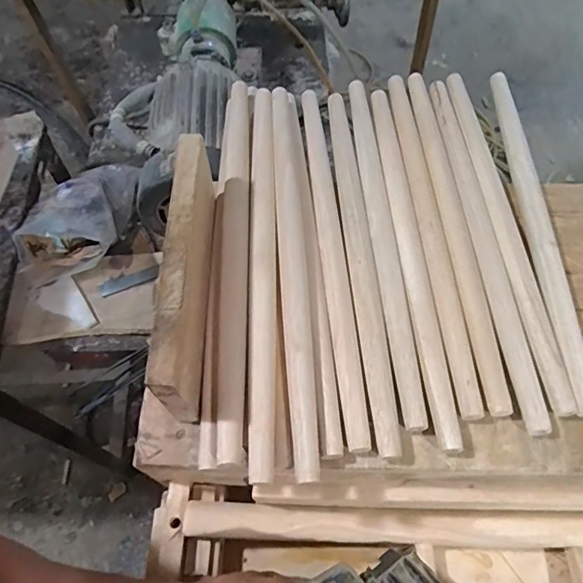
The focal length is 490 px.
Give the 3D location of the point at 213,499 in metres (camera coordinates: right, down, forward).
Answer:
(-0.078, 0.207, 0.485)

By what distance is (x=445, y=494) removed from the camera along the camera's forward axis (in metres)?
0.44

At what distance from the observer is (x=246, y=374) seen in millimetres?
394

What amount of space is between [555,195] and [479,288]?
0.17m

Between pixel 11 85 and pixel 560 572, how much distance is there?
250.4 centimetres

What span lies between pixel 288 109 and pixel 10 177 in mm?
550

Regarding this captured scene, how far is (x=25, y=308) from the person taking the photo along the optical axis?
779 mm

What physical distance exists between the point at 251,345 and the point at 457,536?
0.28m

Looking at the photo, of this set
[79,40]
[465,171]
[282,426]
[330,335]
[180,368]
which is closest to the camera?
[180,368]

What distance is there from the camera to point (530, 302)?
44.6 cm

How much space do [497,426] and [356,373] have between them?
12.8cm

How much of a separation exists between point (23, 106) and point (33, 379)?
130.6cm

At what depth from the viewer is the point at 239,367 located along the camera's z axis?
0.40 m

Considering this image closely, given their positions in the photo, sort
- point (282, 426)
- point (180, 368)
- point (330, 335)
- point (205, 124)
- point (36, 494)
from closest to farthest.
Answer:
point (180, 368) < point (282, 426) < point (330, 335) < point (205, 124) < point (36, 494)

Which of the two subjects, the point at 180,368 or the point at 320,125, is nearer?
the point at 180,368

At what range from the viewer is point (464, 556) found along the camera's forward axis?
1.634 ft

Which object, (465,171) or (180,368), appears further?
(465,171)

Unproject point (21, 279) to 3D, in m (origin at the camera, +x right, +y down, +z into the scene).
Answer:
(-0.427, -0.020, 0.768)

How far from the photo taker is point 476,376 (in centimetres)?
41.4

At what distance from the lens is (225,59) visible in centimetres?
83.1

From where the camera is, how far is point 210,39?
2.692ft

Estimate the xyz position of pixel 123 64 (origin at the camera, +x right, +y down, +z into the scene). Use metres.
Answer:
(-0.378, -0.509, 1.093)

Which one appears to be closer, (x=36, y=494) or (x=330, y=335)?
(x=330, y=335)
